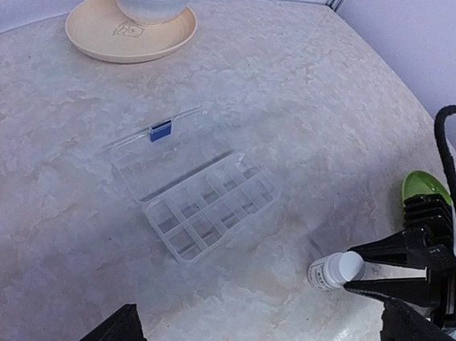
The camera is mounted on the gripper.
Which side of the small white bottle @ (332, 272) would you tap to send it away from the middle of the picture, left or right?
Answer: left
If you guide a person sharing the camera's view toward the white bowl @ (150, 6) by clock directions, with 12 straight ahead, is it closer to 3 o'clock or 9 o'clock?
Answer: 9 o'clock
To hide the small white bottle @ (332, 272), which half of the photo should you cover, the left or right?
Answer: right
